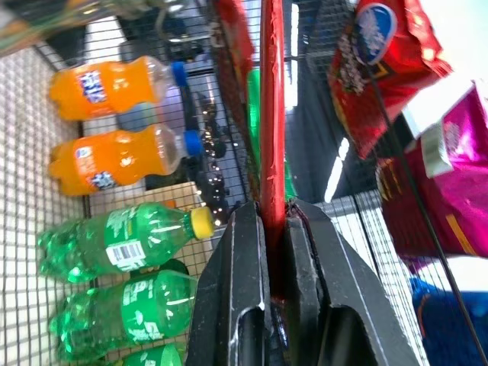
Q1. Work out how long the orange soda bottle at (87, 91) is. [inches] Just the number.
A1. 6.2

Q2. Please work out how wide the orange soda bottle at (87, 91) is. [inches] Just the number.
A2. 2.3

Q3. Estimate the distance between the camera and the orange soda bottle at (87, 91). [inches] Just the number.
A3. 13.4

